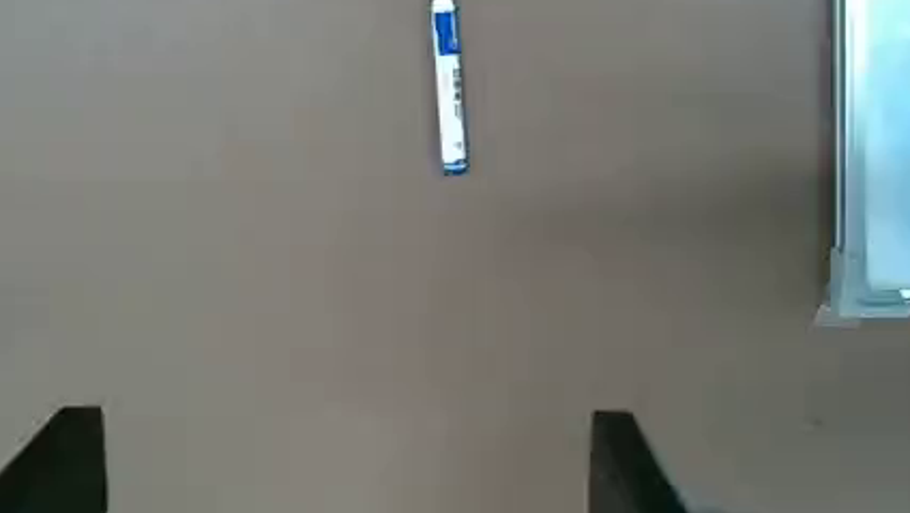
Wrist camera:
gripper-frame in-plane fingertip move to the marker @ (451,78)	3.8 centimeters right, 5.0 centimeters up
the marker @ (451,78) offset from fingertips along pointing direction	39.9 centimeters
